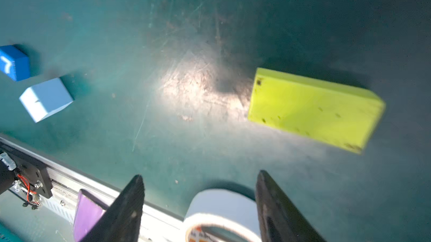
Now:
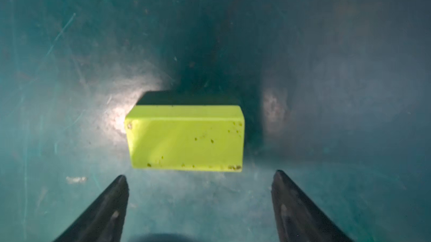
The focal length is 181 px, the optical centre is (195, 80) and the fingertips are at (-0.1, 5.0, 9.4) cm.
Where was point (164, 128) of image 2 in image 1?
[293, 92]
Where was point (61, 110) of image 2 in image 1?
[192, 59]
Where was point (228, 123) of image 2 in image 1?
[364, 102]
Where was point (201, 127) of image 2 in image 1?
[331, 100]
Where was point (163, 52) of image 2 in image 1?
[304, 22]
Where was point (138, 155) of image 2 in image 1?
[256, 109]
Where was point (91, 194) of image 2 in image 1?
[192, 133]
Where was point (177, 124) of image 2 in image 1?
[308, 91]
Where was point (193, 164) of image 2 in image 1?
[308, 132]
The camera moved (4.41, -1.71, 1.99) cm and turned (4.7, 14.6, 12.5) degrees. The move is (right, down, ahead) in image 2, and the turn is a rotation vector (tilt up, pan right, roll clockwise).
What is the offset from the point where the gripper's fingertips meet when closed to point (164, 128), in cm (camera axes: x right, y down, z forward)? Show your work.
Same point in image 1: (293, 92)
Lens distortion: small
Corrected for the turn = (293, 92) rotated by (-4.7, -14.6, -12.5) degrees = (242, 90)
Parallax in x = 242 − 164 = 78 px
Pixels from centre = 242 − 195 = 47 px
Depth = (focal length × move right − pixels from centre × move ahead) / parallax = (181 × 4.41 − 47 × 1.99) / 78 = (798.21 − 93.53) / 78 = 704.68 / 78 = 9.0 cm
Right of the camera = (x − centre x) × depth / focal length = (164 − 195) × 9.0 / 181 = -1.5 cm
Down from the camera = (y − centre y) × depth / focal length = (128 − 80) × 9.0 / 181 = 2.4 cm
From the fingertips = (right, down, depth) − fingertips = (-1.5, 2.4, 9.0) − (-0.1, 5.0, 9.4) = (-1.4, -2.6, -0.4) cm
Between the fingers? no
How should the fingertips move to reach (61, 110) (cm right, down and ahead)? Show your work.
Same point in image 1: (192, 59)
Lens distortion: small
Corrected for the turn = (192, 59) rotated by (-4.7, -14.6, -12.5) degrees = (142, 80)
Parallax in x = 142 − 61 = 81 px
Pixels from centre = 142 − 195 = -53 px
Depth = (focal length × move right − pixels from centre × move ahead) / parallax = (181 × 4.41 − (-53) × 1.99) / 81 = (798.21 − (-105.47)) / 81 = 903.68 / 81 = 11.2 cm
Right of the camera = (x − centre x) × depth / focal length = (61 − 195) × 11.2 / 181 = -8.3 cm
Down from the camera = (y − centre y) × depth / focal length = (110 − 80) × 11.2 / 181 = 1.9 cm
From the fingertips = (right, down, depth) − fingertips = (-8.3, 1.9, 11.2) − (-0.1, 5.0, 9.4) = (-8.2, -3.1, 1.8) cm
Between the fingers? no
